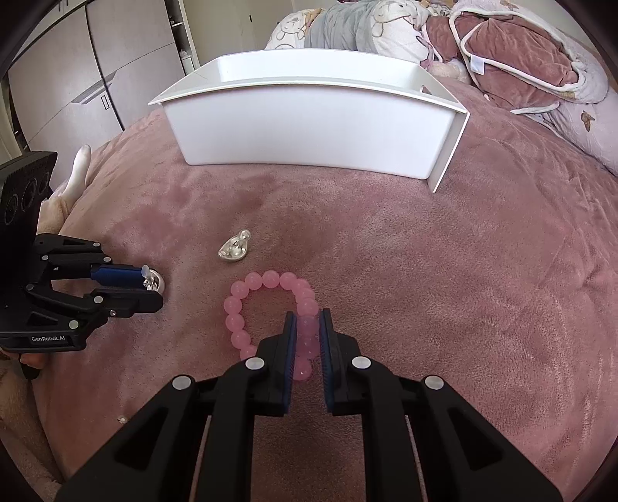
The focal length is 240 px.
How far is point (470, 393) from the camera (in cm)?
9.2
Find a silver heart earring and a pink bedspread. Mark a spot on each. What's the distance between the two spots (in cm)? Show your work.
Silver heart earring: pixel (235, 250), depth ≈ 17.3 cm
Pink bedspread: pixel (483, 283), depth ≈ 13.5 cm
Gap in the image plane ≈ 18.2 cm
Depth gap = 17.3 - 13.5 = 3.8 cm
Distance = √(gap in the image plane² + depth gap²) = √(18.2² + 3.8²) = 18.6 cm
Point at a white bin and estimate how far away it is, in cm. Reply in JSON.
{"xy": [305, 107], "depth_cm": 17.3}
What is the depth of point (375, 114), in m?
0.17
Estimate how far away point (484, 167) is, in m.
0.23
